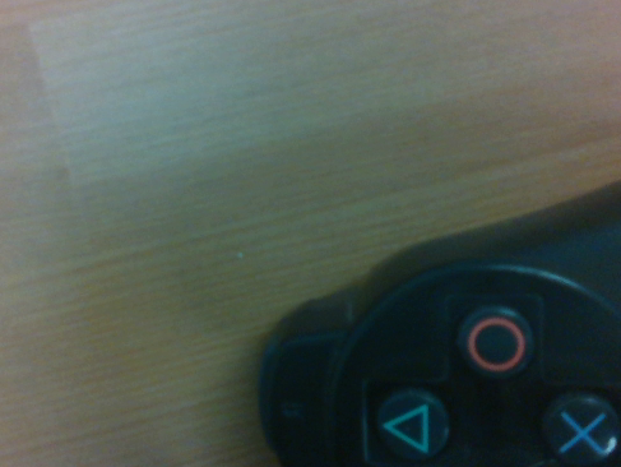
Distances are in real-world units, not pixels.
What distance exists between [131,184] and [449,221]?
0.179 ft

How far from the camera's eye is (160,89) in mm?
126

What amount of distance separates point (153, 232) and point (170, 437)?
37 millimetres

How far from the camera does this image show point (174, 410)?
137 mm

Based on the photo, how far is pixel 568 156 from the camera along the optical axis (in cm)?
13.5

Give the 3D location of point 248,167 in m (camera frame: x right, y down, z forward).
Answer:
(-0.011, -0.011, 0.130)

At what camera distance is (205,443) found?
0.14m

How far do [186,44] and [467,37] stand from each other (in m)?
0.05

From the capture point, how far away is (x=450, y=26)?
129mm

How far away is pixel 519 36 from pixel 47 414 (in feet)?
0.34

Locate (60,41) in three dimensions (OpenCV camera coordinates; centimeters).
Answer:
(-4.0, -3.1, 12.2)

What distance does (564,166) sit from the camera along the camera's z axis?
0.445 ft

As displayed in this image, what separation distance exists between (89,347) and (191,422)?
2.3 centimetres

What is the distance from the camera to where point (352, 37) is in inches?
5.01

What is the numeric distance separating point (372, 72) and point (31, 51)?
5.5cm

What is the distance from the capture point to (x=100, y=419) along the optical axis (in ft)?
0.45

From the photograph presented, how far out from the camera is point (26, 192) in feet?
0.41

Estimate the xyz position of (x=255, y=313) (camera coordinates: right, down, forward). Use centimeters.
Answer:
(-1.0, 1.4, 13.5)
